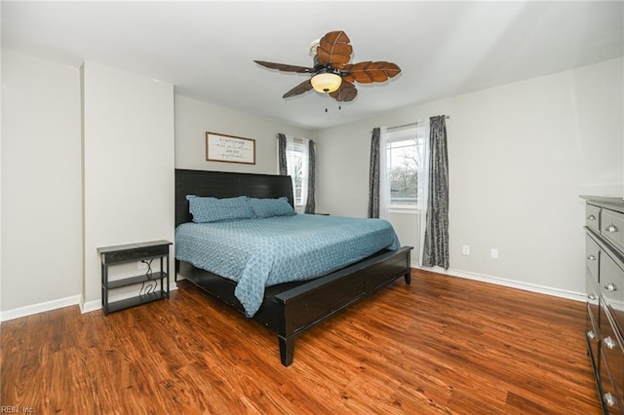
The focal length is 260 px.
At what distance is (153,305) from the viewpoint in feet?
9.01

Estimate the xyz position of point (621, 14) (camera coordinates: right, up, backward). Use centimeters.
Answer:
(230, 144, -194)

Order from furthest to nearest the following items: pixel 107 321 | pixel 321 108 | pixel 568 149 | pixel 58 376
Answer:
pixel 321 108
pixel 568 149
pixel 107 321
pixel 58 376

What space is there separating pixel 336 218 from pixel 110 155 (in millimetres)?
2645

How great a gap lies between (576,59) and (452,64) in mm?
1175

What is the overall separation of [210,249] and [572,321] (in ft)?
11.0

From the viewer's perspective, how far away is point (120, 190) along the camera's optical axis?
2.79m

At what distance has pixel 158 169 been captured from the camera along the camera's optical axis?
10.0 feet

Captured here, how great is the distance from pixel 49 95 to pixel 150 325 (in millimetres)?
2477

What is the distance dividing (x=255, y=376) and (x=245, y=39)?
257cm

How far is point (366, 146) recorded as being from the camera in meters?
4.62

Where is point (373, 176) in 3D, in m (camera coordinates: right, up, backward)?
(1.04, 0.51, -4.38)

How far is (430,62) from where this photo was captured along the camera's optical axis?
8.64 feet

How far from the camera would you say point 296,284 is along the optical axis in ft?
6.86

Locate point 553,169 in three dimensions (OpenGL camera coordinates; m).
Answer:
(2.69, 0.43, -2.92)

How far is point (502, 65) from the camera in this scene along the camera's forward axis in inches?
106

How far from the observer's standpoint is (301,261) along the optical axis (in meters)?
2.09

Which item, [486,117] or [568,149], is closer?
[568,149]

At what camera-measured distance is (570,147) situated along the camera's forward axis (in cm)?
281

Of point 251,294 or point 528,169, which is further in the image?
point 528,169

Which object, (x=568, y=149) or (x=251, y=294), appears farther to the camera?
(x=568, y=149)

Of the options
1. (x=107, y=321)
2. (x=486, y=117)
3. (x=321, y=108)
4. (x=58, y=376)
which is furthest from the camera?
(x=321, y=108)

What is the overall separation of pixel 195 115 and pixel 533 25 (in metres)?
3.78
